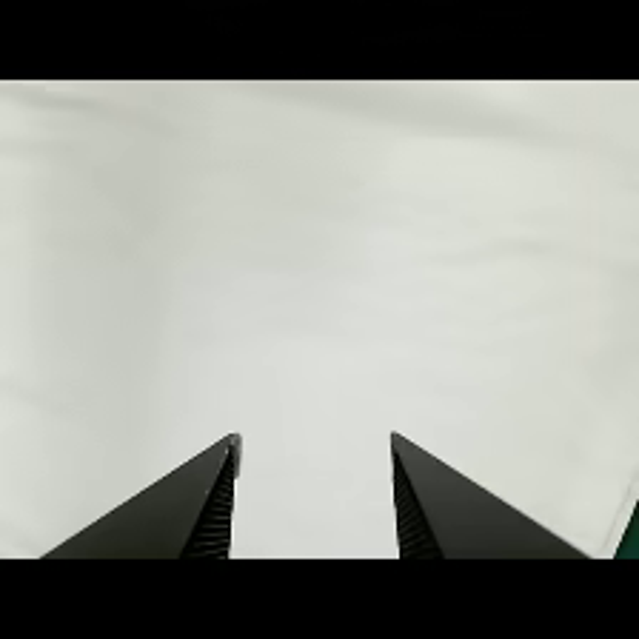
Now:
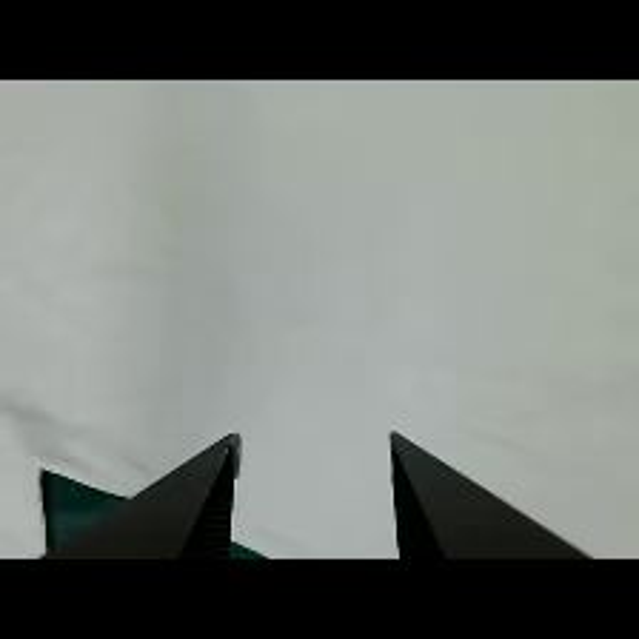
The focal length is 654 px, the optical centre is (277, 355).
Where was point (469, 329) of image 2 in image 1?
[356, 537]
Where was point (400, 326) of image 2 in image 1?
[298, 520]
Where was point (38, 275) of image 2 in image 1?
out of view
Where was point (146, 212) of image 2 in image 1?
[64, 360]
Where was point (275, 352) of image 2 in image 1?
hidden
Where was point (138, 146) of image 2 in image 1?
[55, 298]
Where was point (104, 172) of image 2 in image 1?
[20, 312]
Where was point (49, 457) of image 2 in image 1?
out of view
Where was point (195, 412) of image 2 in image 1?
hidden
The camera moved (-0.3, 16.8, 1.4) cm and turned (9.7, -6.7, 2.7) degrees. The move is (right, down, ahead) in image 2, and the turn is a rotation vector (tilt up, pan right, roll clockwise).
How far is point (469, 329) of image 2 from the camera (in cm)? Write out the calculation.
Same point in image 1: (356, 537)
Lens distortion: small
Without the rotation = (356, 537) rotated by (-9.7, 6.7, -2.7) degrees = (455, 663)
Shift in y = 663 − 329 = 334 px
Pixels from centre = 663 − 355 = 308 px
Depth = (focal length × move down − pixels from centre × move ahead) / shift = (654 × 16.8 − 308 × 1.4) / 334 = (10987.2 − 431.2) / 334 = 10556 / 334 = 31.6 cm
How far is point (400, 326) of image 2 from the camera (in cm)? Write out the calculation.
Same point in image 1: (298, 520)
Lens distortion: small
Without the rotation = (298, 520) rotated by (-9.7, 6.7, -2.7) degrees = (390, 644)
Shift in y = 644 − 326 = 318 px
Pixels from centre = 644 − 355 = 289 px
Depth = (focal length × move down − pixels from centre × move ahead) / shift = (654 × 16.8 − 289 × 1.4) / 318 = (10987.2 − 404.6) / 318 = 10582.6 / 318 = 33.3 cm
